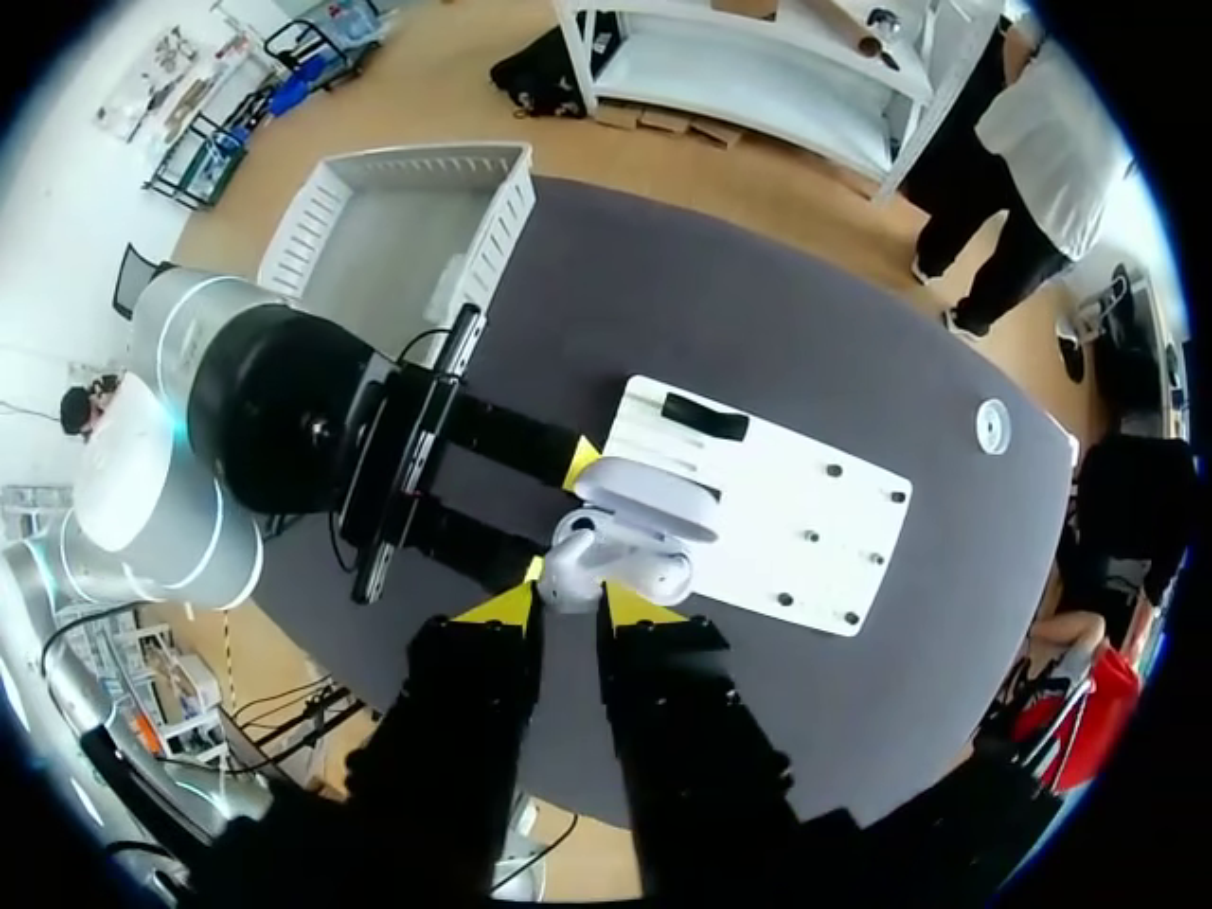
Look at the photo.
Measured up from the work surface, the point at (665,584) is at 8.5 inches.
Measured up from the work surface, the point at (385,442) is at 8.5 inches.
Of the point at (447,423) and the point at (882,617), the point at (882,617) is lower.
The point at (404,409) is 8.4 inches above the work surface.
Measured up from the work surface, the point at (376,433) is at 8.5 inches.
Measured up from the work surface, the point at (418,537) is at 8.2 inches.
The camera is 13.4 inches above the work surface.
